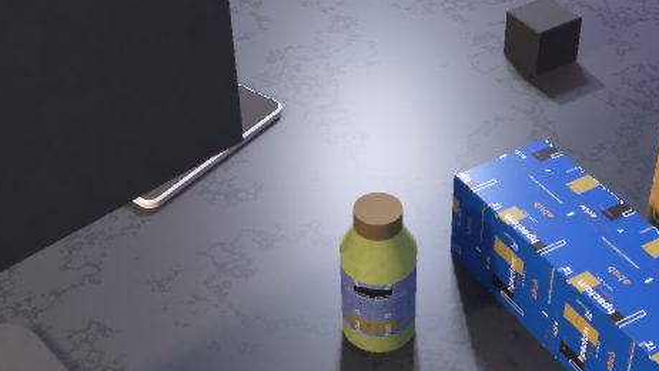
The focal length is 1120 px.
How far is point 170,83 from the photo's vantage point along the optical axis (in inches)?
24.63

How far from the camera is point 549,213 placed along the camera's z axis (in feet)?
2.361

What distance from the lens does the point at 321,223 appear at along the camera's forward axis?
825 millimetres

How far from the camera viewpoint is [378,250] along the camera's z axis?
0.679 m

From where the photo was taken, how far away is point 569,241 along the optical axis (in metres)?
0.699

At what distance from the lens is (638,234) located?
70.2cm

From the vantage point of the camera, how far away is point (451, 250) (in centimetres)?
79.5

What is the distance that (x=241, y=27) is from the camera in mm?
1037
